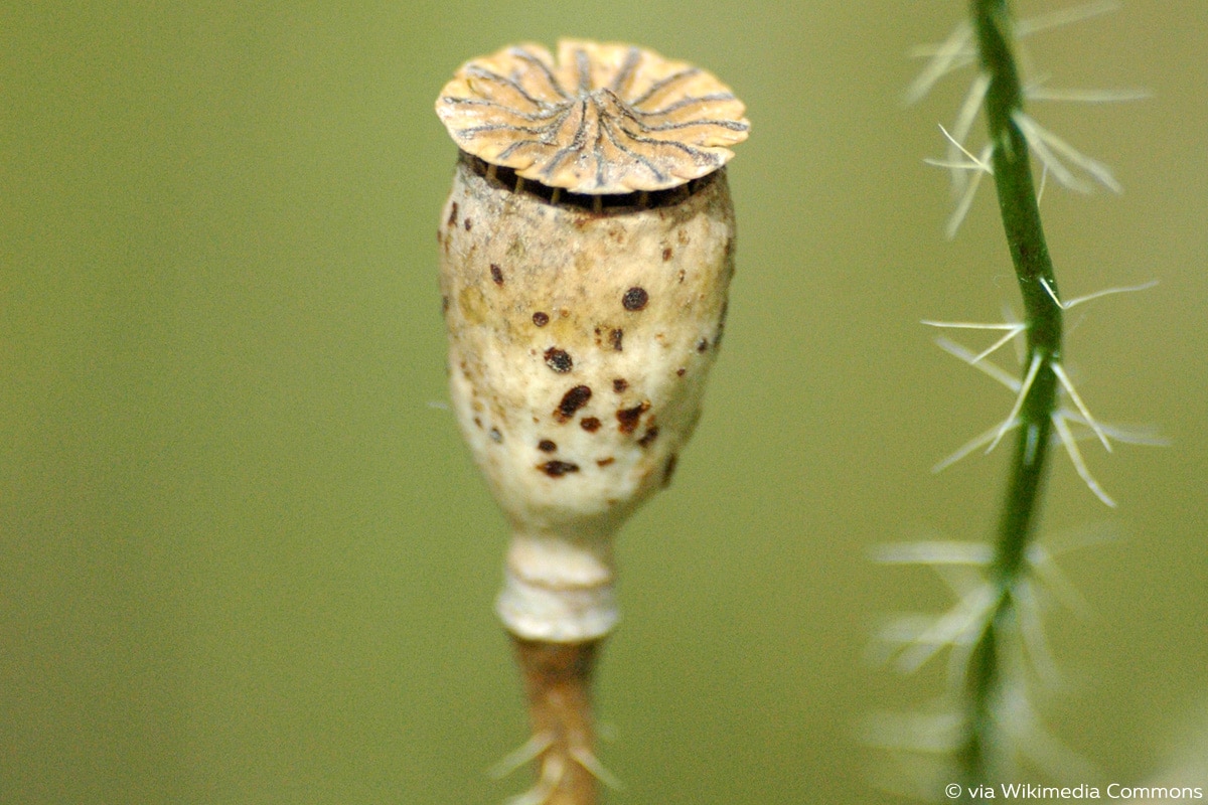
If I'm looking through this camera, how far away is the dried seed capsule near (586, 296)?
A. 0.058 meters
B. 0.036 meters
C. 0.022 meters
D. 0.014 meters
Answer: A
What's the as-the-crow-flies distance from the dried seed capsule near (586, 296) to the seed pod cap near (593, 116)?
Answer: 0.006 meters.
Find the depth of the spot at (680, 158).
A. 0.007 meters
B. 0.015 meters
C. 0.059 meters
D. 0.029 meters
Answer: C
How much is the distance from the spot at (629, 468) to the spot at (680, 158)?
Answer: 0.011 meters.
More than 0.03 meters between the camera and the seed pod cap?
A. No
B. Yes
Answer: B
